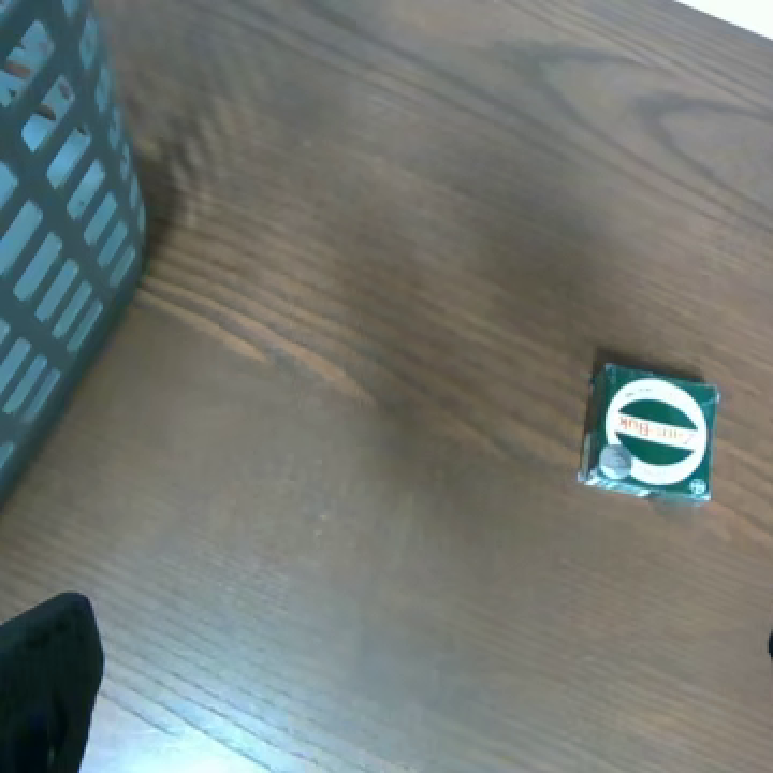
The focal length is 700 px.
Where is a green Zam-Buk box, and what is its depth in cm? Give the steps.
Pixel: (651, 411)
Edges: (586, 424), (711, 442)
Span in the image = √((711 - 586)² + (442 - 424)²) = 126 px
Actual span ≈ 6.6 cm
Depth = focal length · actual span / span in the image = 700 · 6.6 / 126 = 36.7 cm
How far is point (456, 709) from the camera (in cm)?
34.0
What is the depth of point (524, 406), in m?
0.39
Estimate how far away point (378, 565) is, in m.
0.35
